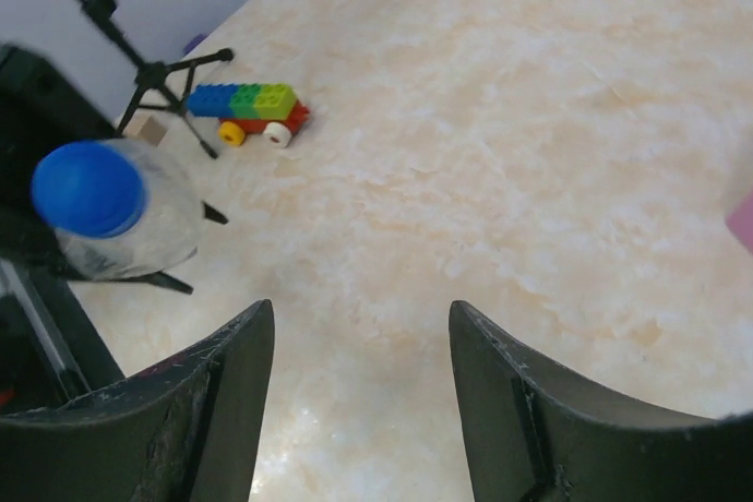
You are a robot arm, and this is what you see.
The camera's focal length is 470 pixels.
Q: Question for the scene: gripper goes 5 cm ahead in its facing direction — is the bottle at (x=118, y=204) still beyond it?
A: No.
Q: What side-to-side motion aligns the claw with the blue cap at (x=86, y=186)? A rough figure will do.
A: Left: 8 cm.
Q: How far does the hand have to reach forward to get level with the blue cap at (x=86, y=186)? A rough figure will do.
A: ~2 cm.
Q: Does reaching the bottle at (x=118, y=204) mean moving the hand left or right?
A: Left.
